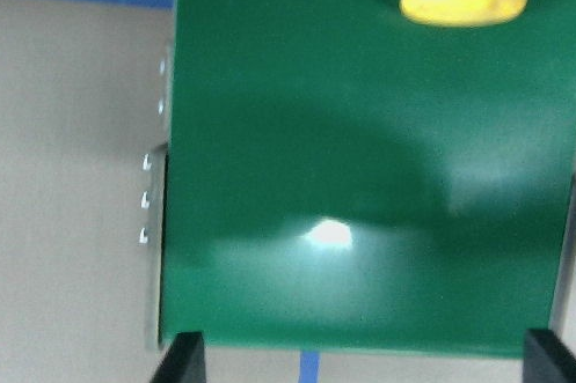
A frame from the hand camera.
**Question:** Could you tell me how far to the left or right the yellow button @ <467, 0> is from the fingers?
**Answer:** 0.034 meters right

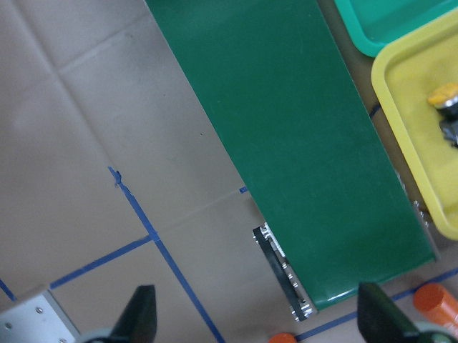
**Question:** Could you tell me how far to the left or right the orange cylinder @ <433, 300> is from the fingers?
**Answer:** 0.273 meters right

